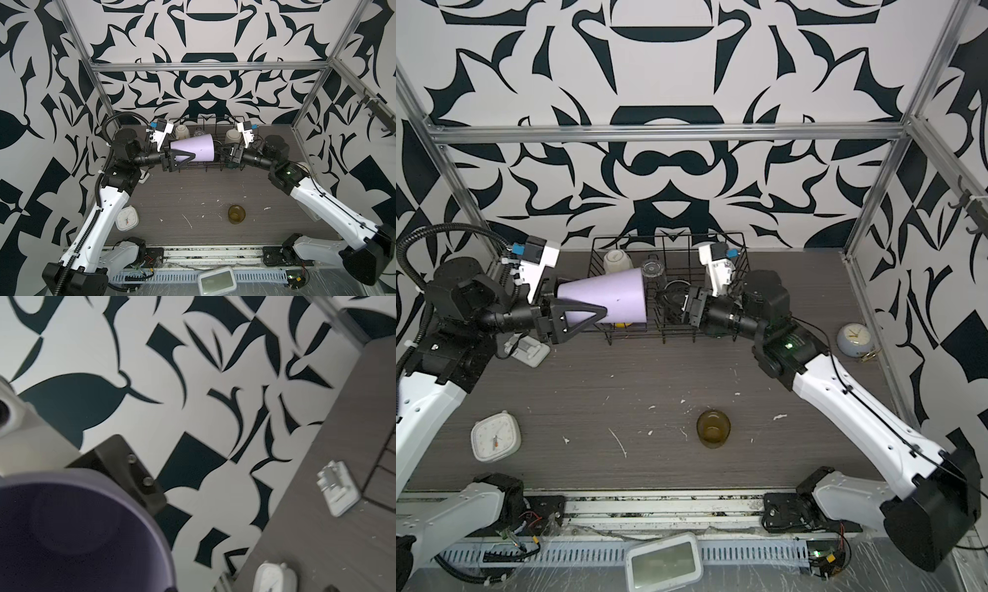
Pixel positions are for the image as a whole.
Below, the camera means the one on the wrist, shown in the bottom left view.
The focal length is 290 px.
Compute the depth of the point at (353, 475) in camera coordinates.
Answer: 53.4 cm
